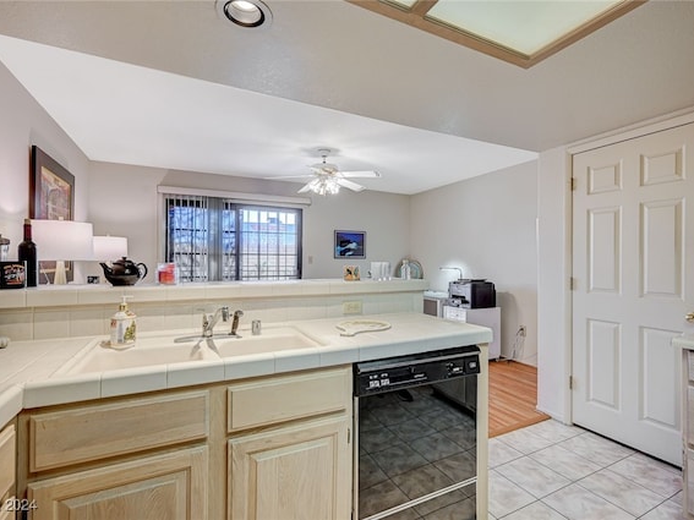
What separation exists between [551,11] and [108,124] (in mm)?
3408

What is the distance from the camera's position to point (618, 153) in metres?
2.29

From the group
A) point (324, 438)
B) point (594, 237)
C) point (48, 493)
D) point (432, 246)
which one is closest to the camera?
point (48, 493)

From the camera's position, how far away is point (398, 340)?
1.49m

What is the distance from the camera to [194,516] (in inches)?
46.2

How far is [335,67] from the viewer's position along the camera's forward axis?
160cm

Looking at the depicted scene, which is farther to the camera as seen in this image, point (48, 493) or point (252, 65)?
point (252, 65)

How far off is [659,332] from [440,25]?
223cm

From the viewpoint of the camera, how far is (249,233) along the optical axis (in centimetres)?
517

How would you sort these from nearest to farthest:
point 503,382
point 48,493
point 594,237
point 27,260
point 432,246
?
point 48,493, point 27,260, point 594,237, point 503,382, point 432,246

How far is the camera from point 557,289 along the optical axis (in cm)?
264

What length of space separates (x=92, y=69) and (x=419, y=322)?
2495 mm

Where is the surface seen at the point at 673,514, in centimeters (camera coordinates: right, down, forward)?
(161, 126, 164)

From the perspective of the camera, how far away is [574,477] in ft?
6.42

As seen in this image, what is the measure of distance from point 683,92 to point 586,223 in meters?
0.95

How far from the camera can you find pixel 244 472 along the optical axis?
1.23m

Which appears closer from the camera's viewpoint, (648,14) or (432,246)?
(648,14)

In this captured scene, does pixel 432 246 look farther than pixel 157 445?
Yes

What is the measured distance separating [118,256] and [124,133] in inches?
46.0

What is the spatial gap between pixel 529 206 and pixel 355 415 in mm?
3700

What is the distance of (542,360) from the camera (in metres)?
2.75

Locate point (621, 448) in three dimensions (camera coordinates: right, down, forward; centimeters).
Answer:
(183, 125, 223)

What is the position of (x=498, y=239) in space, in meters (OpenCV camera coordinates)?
(2.03, -0.28, 4.54)
